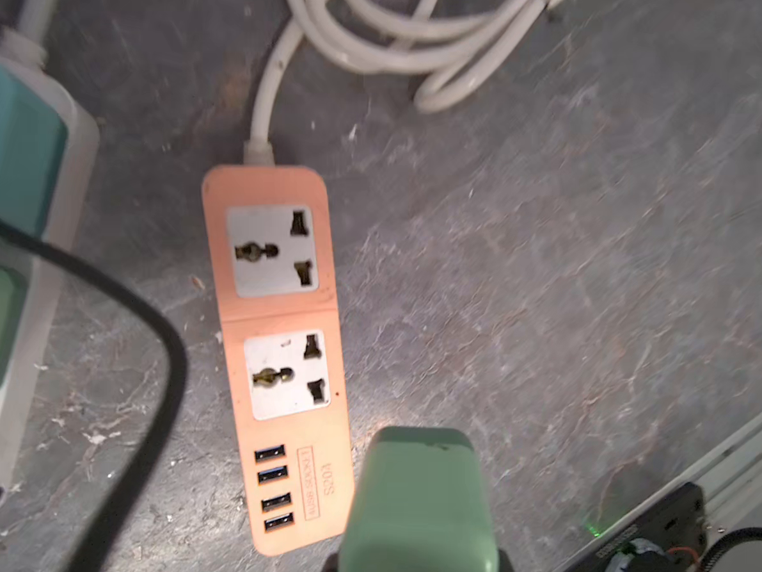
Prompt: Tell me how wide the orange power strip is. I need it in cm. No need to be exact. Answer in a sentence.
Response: I'd put it at 5 cm.

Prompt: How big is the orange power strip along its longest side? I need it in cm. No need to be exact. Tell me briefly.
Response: Approximately 16 cm.

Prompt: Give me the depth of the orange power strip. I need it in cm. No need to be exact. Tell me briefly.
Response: About 17 cm.

